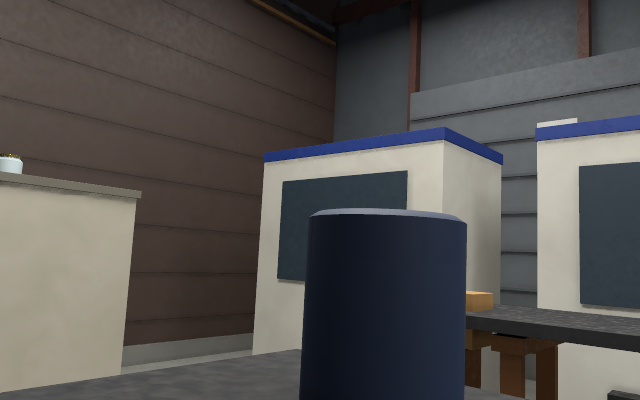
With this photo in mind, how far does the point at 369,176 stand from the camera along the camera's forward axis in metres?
3.341

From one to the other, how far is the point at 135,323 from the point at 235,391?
4.248 m

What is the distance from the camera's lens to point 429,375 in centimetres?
69.1

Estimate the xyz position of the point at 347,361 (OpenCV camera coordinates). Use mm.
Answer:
(38, 225, 698)

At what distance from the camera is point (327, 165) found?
3.621 metres

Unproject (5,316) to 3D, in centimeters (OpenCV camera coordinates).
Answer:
(-169.2, 62.7, 269.1)

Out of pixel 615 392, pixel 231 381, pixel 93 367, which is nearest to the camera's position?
pixel 231 381

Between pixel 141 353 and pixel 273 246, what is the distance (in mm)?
1871

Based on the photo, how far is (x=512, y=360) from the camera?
1.862 m

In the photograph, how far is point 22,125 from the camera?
13.175 feet

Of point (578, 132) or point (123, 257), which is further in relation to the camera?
point (123, 257)

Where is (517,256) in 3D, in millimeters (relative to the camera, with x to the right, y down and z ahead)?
(1969, 563, 4984)

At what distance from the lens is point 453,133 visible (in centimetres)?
310.5

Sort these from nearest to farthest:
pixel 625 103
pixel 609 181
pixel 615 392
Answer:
pixel 615 392 → pixel 609 181 → pixel 625 103

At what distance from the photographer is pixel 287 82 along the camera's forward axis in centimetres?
632.1

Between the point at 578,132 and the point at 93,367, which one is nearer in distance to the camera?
the point at 578,132

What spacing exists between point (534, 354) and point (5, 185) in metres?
4.621

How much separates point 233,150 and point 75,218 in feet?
9.078

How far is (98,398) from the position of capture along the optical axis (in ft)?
2.448

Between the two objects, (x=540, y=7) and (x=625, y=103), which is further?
(x=540, y=7)

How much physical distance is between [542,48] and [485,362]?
3455mm

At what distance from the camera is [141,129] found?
4780 mm

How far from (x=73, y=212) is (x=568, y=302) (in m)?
2.880
